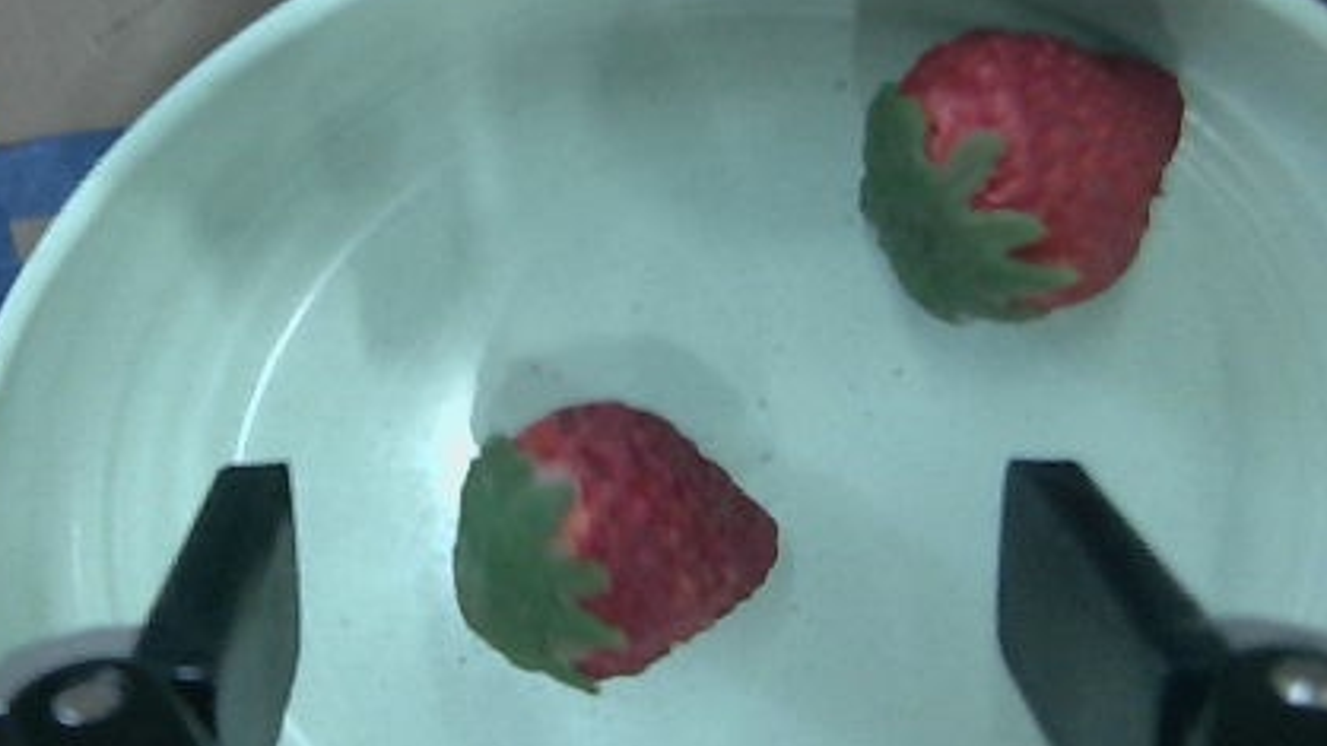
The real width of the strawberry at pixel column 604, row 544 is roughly 1.3 inches.
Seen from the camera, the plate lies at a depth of 6.9 inches.
